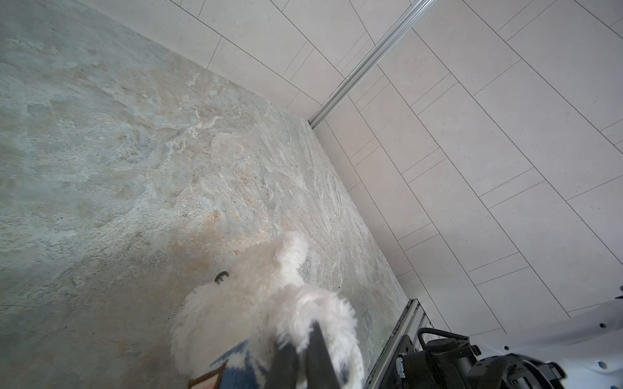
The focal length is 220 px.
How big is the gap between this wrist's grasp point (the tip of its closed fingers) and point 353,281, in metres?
0.438

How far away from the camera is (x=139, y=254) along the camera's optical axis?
0.231 meters

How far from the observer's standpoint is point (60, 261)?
0.187m

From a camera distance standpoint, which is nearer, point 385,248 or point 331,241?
point 331,241

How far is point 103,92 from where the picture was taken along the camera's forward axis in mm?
303

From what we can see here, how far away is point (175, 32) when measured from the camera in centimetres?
46.9

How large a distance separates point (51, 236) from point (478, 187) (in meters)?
0.845

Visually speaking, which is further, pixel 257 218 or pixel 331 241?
pixel 331 241

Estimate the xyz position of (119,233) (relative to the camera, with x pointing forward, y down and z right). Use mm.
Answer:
(229, 26, -190)

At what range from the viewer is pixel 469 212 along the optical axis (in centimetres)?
62.9

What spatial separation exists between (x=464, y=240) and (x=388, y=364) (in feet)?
1.381

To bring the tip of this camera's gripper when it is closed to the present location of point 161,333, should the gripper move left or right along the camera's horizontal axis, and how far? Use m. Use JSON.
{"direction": "left", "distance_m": 0.134}

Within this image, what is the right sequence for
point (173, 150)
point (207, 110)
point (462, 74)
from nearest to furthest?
point (173, 150) → point (207, 110) → point (462, 74)

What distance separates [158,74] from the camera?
1.309 ft

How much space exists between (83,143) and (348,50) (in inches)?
29.35

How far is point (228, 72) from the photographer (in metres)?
0.590

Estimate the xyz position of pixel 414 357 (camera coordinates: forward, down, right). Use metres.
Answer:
(0.423, 0.273, 0.223)

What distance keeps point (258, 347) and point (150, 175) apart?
0.932 feet

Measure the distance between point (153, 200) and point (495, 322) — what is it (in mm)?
852

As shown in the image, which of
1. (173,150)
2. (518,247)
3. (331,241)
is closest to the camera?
(173,150)

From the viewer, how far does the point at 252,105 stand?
23.64 inches

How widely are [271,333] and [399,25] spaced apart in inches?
36.54

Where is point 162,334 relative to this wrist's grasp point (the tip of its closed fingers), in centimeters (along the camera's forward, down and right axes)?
(11.8, 6.4, -13.3)

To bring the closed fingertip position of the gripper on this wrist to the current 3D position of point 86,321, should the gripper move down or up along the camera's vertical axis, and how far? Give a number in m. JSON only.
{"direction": "down", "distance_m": 0.038}

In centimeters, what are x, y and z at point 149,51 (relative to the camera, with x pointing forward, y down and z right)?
(41.7, -28.1, -28.9)

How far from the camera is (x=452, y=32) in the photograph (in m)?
0.644
